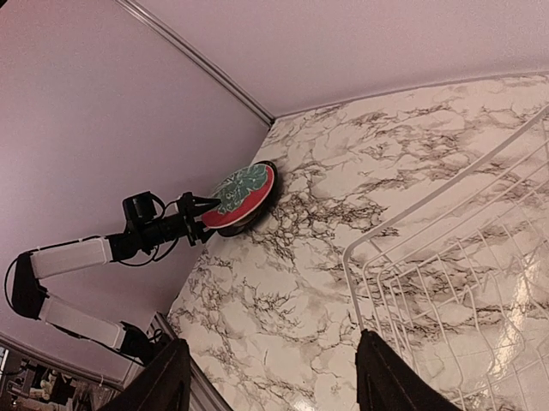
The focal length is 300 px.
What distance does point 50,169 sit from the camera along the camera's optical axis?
62.8 cm

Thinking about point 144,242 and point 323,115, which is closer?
point 144,242

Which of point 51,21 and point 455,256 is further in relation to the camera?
point 51,21

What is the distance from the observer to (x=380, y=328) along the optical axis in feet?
1.133

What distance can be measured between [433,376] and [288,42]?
692mm

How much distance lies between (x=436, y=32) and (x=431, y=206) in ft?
1.025

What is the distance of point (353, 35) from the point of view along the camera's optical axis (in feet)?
1.685

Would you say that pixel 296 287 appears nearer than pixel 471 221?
No

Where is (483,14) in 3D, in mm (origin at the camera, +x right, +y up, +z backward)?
(343, 300, -314)

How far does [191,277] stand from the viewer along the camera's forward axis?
782 millimetres

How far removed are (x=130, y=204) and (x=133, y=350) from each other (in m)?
0.330

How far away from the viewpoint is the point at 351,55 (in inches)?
22.28

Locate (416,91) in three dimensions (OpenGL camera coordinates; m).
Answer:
(0.304, 0.229, -0.521)

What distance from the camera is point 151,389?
0.063 metres

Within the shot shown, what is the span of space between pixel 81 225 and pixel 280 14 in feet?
2.354

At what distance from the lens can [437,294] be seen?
31.2 centimetres

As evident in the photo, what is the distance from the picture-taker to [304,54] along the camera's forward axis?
2.080ft

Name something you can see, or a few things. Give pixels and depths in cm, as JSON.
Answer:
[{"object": "marble table", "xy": [300, 300], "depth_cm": 47.1}, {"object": "floral plate", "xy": [242, 195], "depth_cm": 74.5}]
